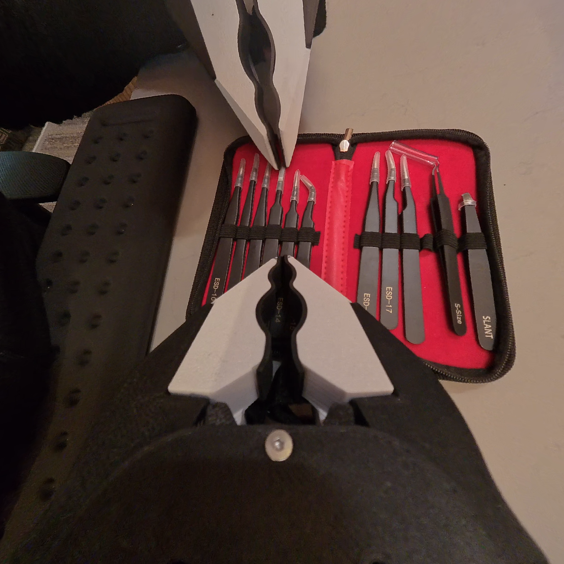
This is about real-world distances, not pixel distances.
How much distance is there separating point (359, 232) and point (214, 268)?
3.96 inches

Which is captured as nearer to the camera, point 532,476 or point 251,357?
point 251,357

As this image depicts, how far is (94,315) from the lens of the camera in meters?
0.151

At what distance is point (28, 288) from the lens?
153 mm

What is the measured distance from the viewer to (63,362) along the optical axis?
5.63 inches

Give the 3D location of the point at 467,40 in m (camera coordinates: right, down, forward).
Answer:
(0.155, -0.202, 0.198)

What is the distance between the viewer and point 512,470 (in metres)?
0.115

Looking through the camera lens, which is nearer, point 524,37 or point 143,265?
point 143,265

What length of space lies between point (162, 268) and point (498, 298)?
20.8 centimetres

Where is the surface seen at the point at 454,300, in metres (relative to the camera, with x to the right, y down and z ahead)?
(0.096, 0.011, 0.131)

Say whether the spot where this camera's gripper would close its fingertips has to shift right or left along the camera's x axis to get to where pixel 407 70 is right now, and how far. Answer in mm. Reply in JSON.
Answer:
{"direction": "right", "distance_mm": 105}

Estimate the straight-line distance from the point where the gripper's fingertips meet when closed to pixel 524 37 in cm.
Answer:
26.8

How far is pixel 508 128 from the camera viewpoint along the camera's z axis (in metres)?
0.169

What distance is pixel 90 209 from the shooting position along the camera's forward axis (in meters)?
0.177

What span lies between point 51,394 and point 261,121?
211 millimetres

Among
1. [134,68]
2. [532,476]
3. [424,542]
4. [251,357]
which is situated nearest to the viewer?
[424,542]

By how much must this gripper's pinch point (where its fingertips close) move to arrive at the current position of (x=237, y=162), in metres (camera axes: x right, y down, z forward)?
(-0.036, -0.081, 0.037)

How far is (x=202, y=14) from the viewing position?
0.135 meters

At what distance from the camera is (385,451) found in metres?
0.049

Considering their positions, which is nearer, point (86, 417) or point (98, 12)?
point (86, 417)

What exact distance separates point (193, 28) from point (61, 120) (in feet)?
0.824

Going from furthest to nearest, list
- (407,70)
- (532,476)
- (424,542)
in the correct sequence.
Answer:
1. (407,70)
2. (532,476)
3. (424,542)

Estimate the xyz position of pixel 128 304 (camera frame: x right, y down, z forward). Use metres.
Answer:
(-0.099, 0.015, 0.153)

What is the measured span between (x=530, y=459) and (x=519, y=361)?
4.6cm

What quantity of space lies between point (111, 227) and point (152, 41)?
213mm

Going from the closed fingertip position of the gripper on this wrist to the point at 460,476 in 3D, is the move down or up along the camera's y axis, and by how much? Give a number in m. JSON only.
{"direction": "down", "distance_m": 0.055}

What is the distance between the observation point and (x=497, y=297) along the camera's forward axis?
5.06 inches
